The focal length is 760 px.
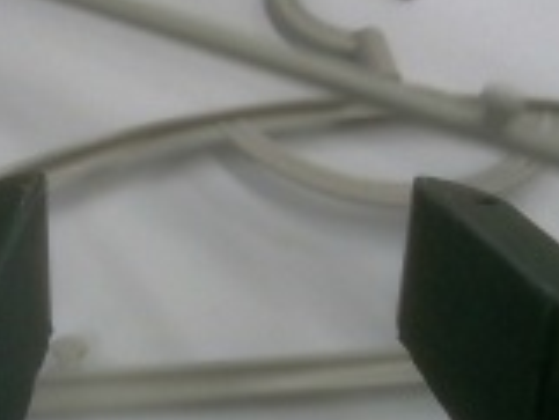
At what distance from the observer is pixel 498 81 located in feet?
0.982

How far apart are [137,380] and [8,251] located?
139mm

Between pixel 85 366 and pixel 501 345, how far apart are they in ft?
0.508

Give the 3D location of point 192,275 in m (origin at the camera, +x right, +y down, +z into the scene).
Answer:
(-0.028, 0.020, 0.234)

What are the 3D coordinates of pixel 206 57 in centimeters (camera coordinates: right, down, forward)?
(-2.8, -5.8, 28.1)

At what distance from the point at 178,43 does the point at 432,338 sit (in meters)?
0.209

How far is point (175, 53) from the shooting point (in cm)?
27.9

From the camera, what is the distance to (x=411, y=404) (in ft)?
0.743

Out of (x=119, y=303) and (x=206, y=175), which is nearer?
(x=119, y=303)

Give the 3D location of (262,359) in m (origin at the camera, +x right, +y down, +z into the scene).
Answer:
(-0.006, 0.042, 0.219)

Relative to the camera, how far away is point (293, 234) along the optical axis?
0.249 m

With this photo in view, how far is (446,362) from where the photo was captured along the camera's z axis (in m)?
0.094

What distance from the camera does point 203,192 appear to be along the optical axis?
0.821ft

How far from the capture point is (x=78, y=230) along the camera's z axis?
0.769 feet

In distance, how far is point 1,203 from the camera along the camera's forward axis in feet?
0.290

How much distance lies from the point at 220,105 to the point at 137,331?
90 mm

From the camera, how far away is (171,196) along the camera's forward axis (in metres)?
0.247

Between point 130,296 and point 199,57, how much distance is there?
0.101 m

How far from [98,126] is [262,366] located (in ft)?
0.329
